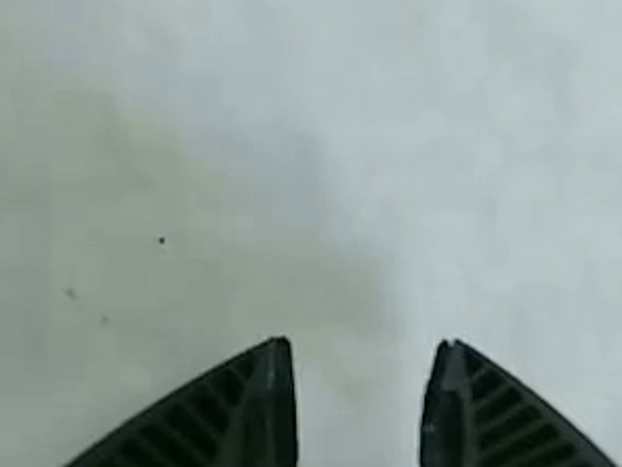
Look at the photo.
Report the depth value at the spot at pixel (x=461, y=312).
Around 13.6 centimeters
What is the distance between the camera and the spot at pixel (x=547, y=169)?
Around 13.2 centimeters
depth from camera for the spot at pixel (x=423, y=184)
Around 13.3 centimeters
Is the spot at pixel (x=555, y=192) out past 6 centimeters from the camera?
Yes
